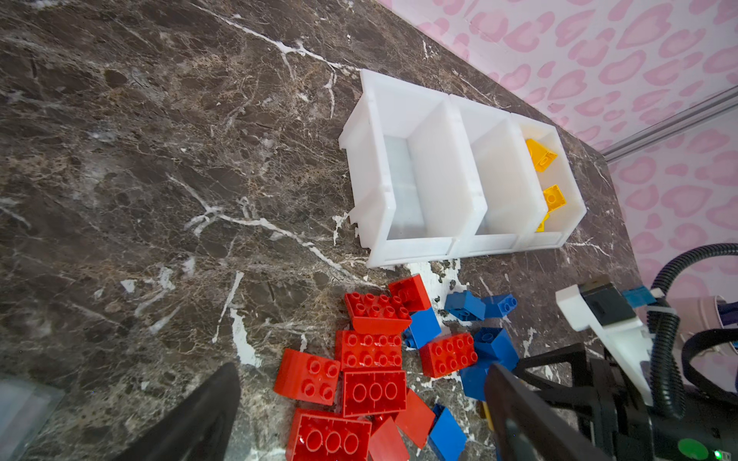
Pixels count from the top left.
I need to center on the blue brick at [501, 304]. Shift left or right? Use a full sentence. From the hand's current position, the blue brick at [501, 304] is to the right.
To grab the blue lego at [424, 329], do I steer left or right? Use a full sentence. To grasp the blue lego at [424, 329], the jaws have to slide right.
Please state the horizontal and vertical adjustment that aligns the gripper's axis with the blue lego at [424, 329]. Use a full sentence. It's 6.8 cm to the right and 12.7 cm down in the gripper's frame.
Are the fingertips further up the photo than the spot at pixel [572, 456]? Yes.
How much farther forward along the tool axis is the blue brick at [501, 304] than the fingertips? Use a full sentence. The fingertips would come level with the blue brick at [501, 304] after a forward move of 17.6 cm.
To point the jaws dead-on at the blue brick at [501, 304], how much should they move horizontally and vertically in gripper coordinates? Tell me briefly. Shift 16.8 cm to the right and 12.7 cm down.
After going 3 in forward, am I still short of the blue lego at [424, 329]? Yes.
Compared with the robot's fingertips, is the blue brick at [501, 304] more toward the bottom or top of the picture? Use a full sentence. The blue brick at [501, 304] is nearer the top of the picture than the robot's fingertips.
